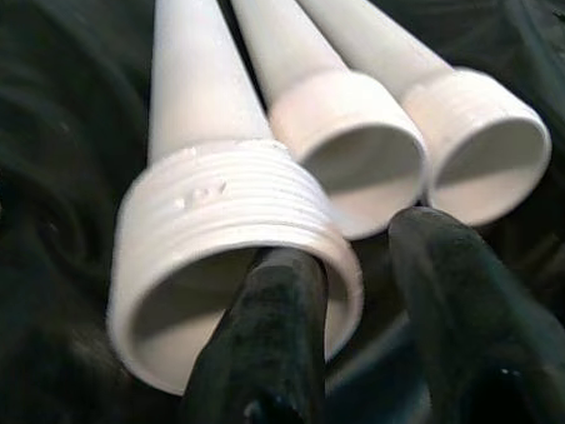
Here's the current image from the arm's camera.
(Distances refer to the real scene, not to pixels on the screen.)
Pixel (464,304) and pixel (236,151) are 6 centimeters apart.
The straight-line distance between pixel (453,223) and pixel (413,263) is 1 centimeter.
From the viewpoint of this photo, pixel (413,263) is 8 centimeters away.
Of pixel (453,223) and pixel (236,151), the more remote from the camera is pixel (236,151).
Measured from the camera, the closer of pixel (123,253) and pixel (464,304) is pixel (464,304).
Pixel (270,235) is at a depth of 8 centimeters.
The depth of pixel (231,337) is 6 centimeters.
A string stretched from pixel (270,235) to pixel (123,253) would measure 3 centimeters.
